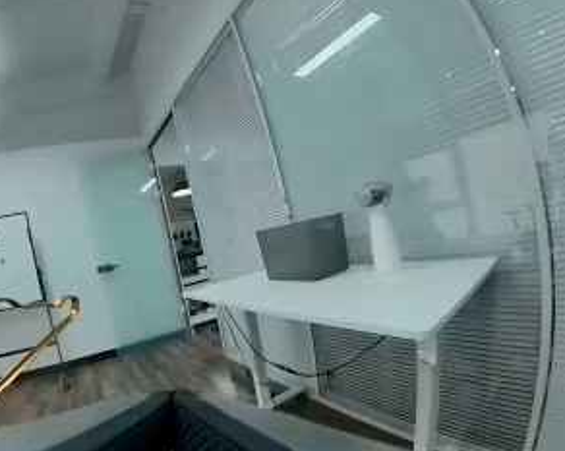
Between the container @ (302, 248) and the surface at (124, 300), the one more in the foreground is the container @ (302, 248).
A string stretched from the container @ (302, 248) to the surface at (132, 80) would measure 3.44 m.
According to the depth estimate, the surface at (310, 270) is 1.18 m from the camera.
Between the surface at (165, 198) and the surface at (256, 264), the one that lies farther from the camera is the surface at (165, 198).
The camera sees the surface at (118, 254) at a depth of 2.81 m.
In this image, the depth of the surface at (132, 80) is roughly 3.22 m.
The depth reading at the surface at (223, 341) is 2.50 m.
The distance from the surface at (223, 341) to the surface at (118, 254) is 1.49 m.
